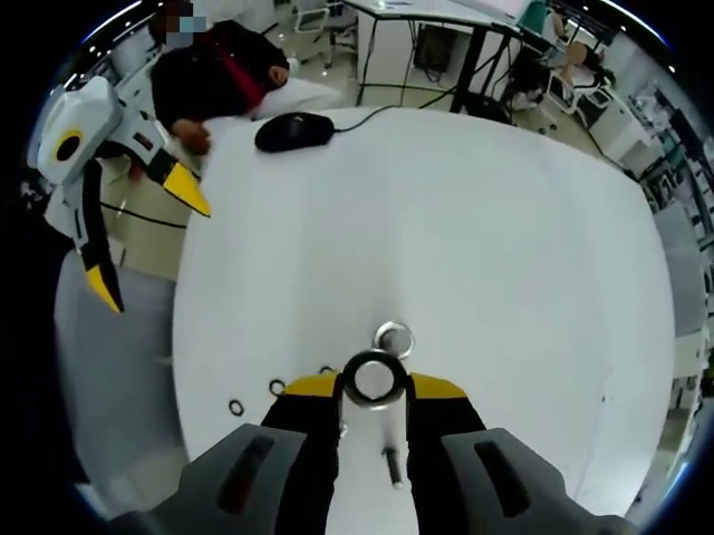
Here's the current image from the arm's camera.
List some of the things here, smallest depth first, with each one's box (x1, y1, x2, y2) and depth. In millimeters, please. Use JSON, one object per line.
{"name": "black rubber ring", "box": [341, 349, 408, 408], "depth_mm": 123}
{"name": "metal bolt", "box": [383, 447, 404, 489], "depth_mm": 171}
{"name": "black rubber ring", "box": [229, 399, 244, 417], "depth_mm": 188}
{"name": "white desk", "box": [173, 109, 674, 535], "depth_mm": 228}
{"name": "black computer mouse", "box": [255, 113, 335, 153], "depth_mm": 251}

